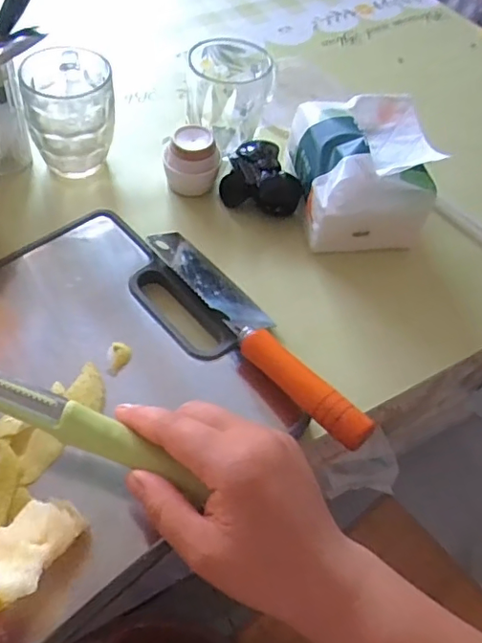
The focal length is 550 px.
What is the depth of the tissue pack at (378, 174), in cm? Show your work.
Edge pixels: (288, 156), (448, 156)
True size ≈ 13.7 cm
Size in the image = 448 - 288 = 160 px
Depth = focal length * true size / size in the image = 550 * 13.7 / 160 = 47.1 cm
